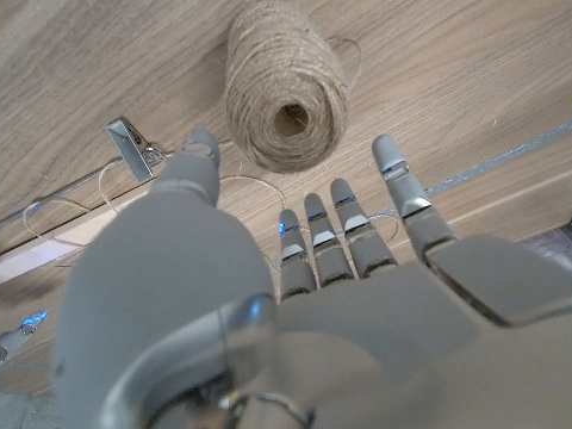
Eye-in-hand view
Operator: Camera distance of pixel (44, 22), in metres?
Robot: 0.180 metres
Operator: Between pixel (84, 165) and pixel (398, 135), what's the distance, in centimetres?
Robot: 31.9 centimetres
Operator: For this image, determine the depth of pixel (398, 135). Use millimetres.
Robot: 287 millimetres
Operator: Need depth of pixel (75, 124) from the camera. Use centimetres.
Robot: 23.0 centimetres
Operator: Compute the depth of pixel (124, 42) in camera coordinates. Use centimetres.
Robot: 19.4 centimetres
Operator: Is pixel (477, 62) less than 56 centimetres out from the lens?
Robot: yes
